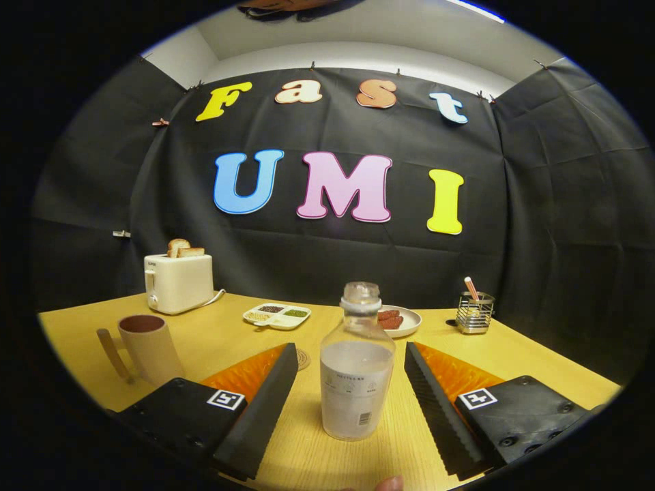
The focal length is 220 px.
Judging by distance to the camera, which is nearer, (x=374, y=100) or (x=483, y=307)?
(x=483, y=307)

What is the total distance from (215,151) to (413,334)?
110.9 centimetres

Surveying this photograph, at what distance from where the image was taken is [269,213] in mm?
818

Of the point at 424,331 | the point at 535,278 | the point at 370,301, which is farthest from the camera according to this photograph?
the point at 535,278

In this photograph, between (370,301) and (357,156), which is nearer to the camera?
(370,301)

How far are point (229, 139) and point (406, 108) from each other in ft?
2.733

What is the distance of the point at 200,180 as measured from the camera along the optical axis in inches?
33.80

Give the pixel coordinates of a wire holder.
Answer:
(475,312)

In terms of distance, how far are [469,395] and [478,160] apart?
3.498 ft

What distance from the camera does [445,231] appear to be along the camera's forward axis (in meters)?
0.762

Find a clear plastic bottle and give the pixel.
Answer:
(357, 368)

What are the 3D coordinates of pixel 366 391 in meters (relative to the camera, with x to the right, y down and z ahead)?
(0.024, 0.123, 0.129)

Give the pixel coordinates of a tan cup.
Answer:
(148, 348)

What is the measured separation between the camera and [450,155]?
30.55 inches

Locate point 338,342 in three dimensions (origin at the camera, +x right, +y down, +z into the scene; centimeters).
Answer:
(0.6, 8.0, 14.7)

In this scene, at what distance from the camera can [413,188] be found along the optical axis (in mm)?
780

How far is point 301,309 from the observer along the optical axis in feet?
1.856

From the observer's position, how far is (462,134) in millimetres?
778

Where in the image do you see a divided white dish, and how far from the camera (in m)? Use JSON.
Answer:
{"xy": [277, 316], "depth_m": 0.501}

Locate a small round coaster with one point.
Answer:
[303, 359]

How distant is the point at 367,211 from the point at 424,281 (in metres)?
0.369

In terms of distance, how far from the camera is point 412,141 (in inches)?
31.20

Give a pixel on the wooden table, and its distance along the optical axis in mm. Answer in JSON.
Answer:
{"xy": [527, 354], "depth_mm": 240}
